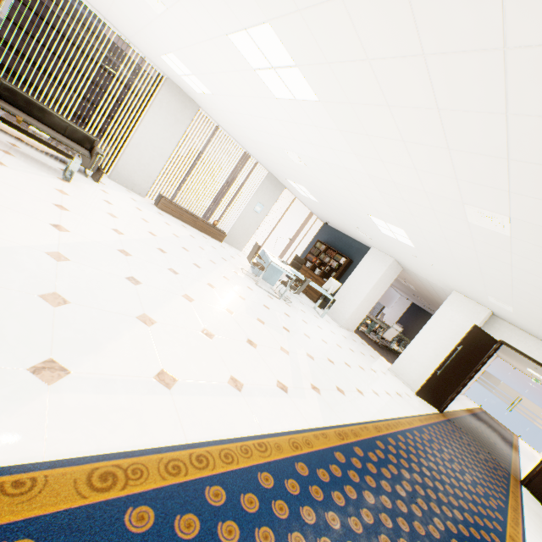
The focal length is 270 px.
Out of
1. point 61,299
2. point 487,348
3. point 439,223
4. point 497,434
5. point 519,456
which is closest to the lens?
point 61,299

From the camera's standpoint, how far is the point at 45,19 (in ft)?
135

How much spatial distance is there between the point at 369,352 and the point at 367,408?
4.84 m

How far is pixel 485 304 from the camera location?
6.96 metres

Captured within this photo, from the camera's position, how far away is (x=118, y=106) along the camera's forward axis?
5069cm

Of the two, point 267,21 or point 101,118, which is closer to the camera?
point 267,21

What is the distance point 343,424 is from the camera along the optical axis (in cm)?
325

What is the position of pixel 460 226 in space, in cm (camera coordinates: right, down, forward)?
(273, -64, 391)

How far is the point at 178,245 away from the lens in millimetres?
5715

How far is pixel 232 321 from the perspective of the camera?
12.9ft

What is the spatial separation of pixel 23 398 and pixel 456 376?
29.1ft

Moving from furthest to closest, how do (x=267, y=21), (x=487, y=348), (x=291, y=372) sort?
(x=487, y=348), (x=291, y=372), (x=267, y=21)

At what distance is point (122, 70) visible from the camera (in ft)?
159

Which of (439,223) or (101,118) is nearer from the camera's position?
(439,223)

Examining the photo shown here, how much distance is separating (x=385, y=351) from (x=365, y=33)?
11.5 meters

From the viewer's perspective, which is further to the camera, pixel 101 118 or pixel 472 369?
pixel 101 118

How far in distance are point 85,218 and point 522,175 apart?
503 cm

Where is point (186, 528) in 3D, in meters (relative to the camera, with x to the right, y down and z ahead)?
(-0.41, 1.24, 1.31)

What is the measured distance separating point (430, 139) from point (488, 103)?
0.73 metres

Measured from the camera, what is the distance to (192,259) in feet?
17.9

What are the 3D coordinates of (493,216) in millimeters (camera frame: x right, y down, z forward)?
(2568, -631, 3131)

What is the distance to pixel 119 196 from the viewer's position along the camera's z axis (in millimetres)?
6215

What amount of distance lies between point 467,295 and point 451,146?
245 inches
